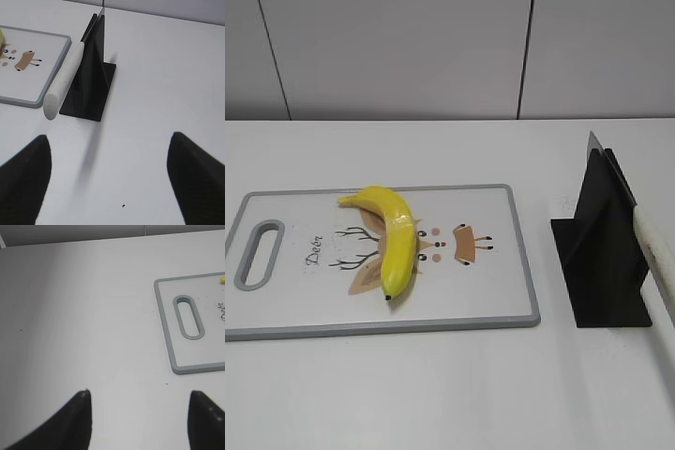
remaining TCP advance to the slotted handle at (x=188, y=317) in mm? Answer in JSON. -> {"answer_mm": 345}
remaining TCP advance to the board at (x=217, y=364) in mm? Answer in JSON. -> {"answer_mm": 251}
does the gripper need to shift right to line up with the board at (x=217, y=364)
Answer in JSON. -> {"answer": true}
